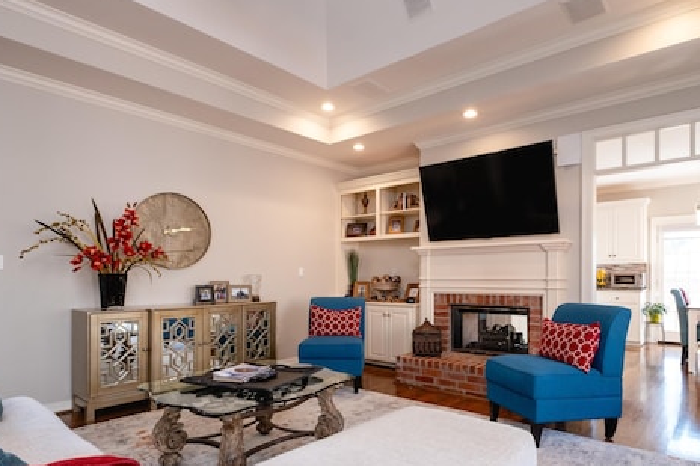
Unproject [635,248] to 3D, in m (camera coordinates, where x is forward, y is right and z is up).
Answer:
(6.77, 4.75, -0.25)

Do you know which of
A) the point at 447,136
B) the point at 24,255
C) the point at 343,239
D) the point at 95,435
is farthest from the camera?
the point at 343,239

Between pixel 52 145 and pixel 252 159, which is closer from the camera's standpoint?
pixel 52 145

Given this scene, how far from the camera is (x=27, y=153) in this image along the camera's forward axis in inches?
145

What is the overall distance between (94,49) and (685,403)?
5508 millimetres

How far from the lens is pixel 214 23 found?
3517mm

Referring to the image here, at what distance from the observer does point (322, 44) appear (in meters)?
4.22

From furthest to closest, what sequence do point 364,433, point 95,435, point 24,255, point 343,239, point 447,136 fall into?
point 343,239
point 447,136
point 24,255
point 95,435
point 364,433

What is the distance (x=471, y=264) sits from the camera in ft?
15.0

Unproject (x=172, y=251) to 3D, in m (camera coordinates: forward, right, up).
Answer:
(4.38, -1.69, -0.19)

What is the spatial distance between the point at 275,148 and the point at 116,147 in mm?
1697

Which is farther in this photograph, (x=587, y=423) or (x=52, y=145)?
(x=52, y=145)

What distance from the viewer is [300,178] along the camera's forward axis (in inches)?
222

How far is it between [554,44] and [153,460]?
4.08 m

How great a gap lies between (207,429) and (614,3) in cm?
410

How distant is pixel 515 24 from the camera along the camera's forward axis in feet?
10.7

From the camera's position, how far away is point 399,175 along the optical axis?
5419 mm

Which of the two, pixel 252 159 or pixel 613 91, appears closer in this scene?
pixel 613 91

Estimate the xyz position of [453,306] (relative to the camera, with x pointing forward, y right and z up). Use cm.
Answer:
(469, 116, -83)

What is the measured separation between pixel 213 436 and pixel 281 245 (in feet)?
9.44

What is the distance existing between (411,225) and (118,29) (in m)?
3.56

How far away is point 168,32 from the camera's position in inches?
137

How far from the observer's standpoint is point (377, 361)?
5209 mm
